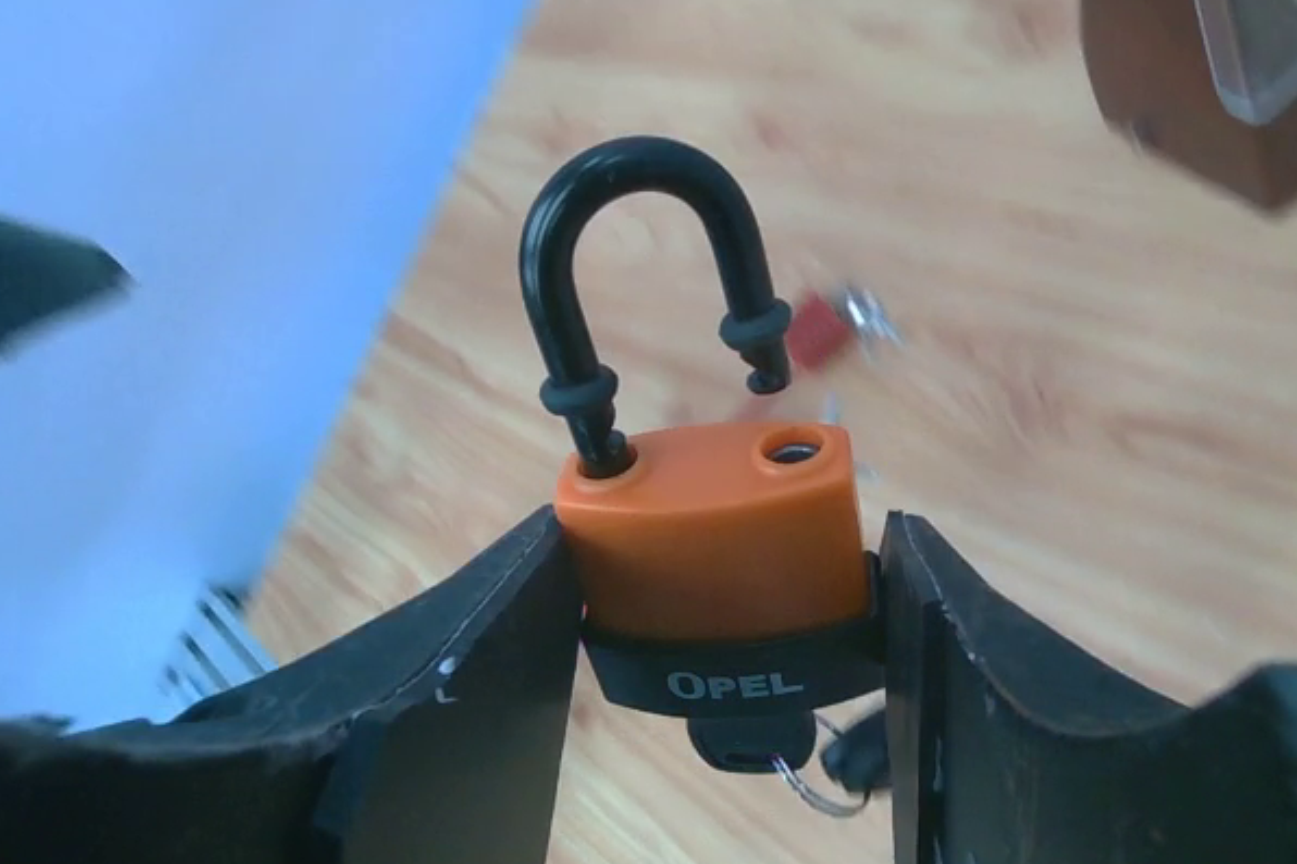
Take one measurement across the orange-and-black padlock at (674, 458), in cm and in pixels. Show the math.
Physical size ≈ 4.0 cm
Edges: (560, 480), (836, 427)
Apparent size = √((836 − 560)² + (480 − 427)²) = 281 px
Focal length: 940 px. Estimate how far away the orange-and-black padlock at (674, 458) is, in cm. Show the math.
Depth = focal length × physical size ÷ apparent size = 940 × 4.0 ÷ 281 = 13.4 cm
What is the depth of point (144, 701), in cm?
74.5
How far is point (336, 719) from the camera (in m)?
0.07
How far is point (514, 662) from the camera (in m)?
0.10
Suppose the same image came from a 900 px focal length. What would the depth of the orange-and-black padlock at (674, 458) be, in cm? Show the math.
Depth = focal length × physical size ÷ apparent size = 900 × 4.0 ÷ 281 = 12.8 cm
